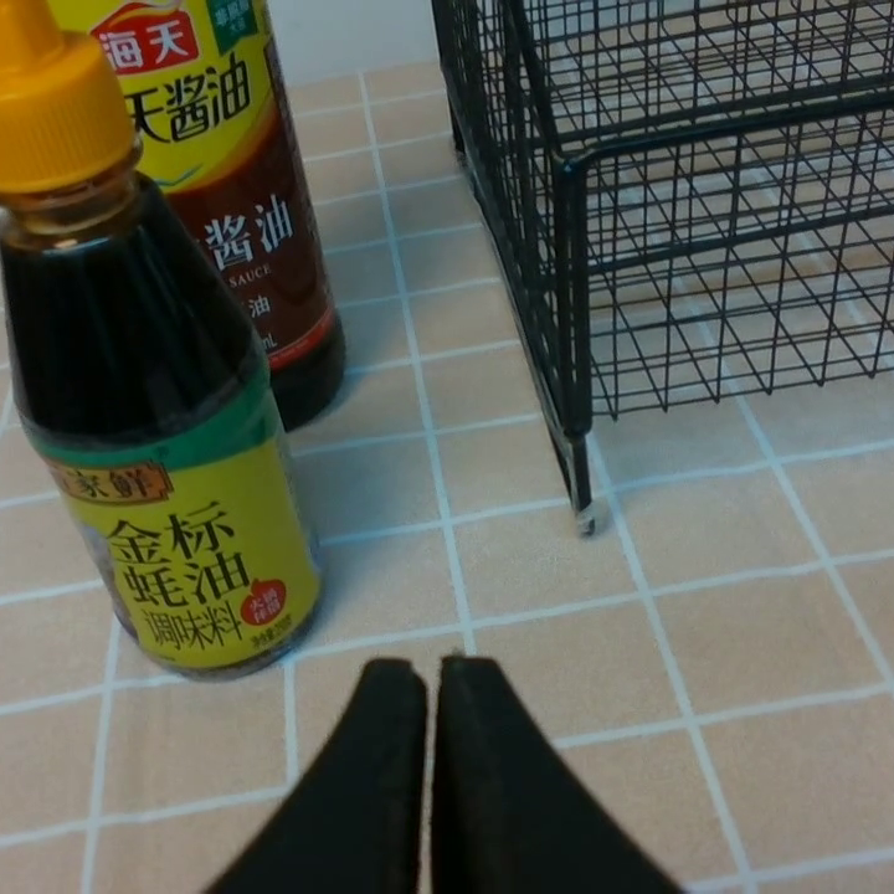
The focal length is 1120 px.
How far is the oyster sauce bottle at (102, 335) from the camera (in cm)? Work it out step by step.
Actual size ≈ 4.8 cm
Opposite edges: (11, 357), (238, 303)
Size in the image = √((238 − 11)² + (357 − 303)²) = 233 px
Depth = focal length × actual size ÷ size in the image = 1120 × 4.8 ÷ 233 = 23.1 cm
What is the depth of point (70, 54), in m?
0.207
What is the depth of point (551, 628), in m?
0.296
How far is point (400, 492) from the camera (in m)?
0.341
